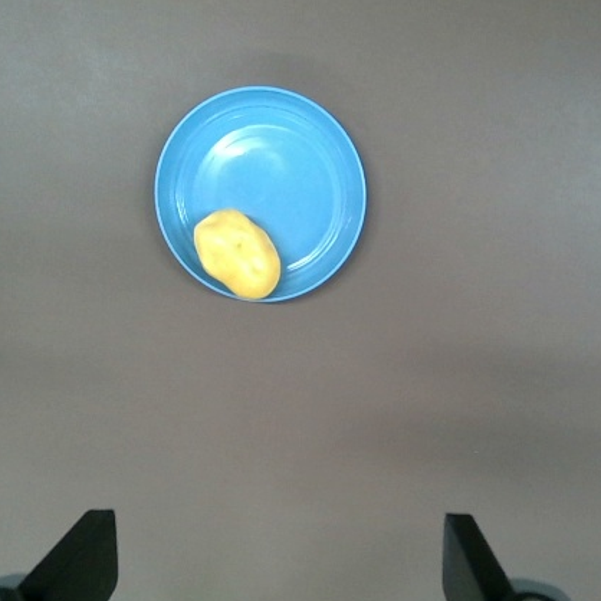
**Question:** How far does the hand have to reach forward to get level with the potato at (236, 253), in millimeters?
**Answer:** About 355 millimeters.

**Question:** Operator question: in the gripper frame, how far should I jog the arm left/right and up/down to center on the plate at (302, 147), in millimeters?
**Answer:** 3 millimeters left and 183 millimeters up.

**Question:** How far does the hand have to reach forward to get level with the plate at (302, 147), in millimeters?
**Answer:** About 390 millimeters.

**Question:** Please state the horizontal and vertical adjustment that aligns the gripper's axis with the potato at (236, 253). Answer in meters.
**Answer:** 0.06 meters left and 0.08 meters up.

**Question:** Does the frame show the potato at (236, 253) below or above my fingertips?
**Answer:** Above.

